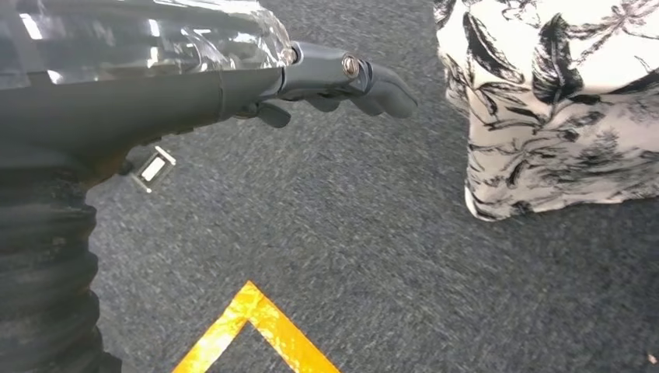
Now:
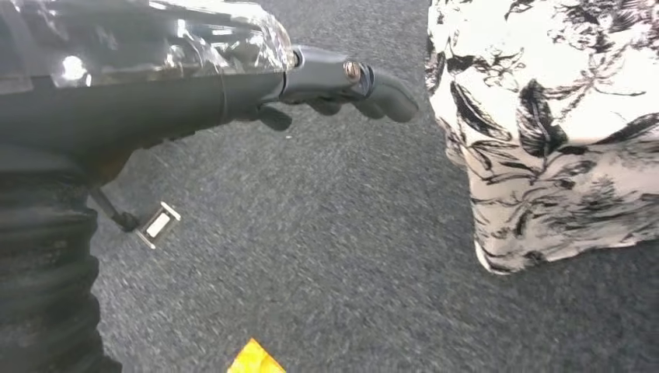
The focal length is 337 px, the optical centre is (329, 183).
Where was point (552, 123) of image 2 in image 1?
[569, 67]
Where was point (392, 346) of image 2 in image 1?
[384, 291]
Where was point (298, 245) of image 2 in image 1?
[295, 192]
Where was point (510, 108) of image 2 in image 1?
[528, 46]
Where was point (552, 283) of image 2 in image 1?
[547, 236]
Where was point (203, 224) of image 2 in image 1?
[200, 169]
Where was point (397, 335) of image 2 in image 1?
[390, 281]
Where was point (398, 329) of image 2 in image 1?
[391, 276]
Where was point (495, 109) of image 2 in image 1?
[510, 47]
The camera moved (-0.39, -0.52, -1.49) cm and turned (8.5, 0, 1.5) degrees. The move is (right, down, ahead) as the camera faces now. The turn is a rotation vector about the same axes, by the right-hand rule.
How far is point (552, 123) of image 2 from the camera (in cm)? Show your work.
Match in image 1: (569, 67)
Lens distortion: small
With the camera's turn undone = (569, 67) rotated by (-8.5, 0, -1.5) degrees = (557, 115)
Shift in y = 115 − 123 = -8 px, too small to triangulate
Estimated depth ≈ 24.1 cm
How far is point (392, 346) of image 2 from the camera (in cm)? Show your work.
Match in image 1: (384, 291)
Lens distortion: small
With the camera's turn undone = (384, 291) rotated by (-8.5, 0, -1.5) degrees = (391, 348)
Shift in y = 348 − 346 = 2 px, too small to triangulate
Estimated depth ≈ 57.1 cm
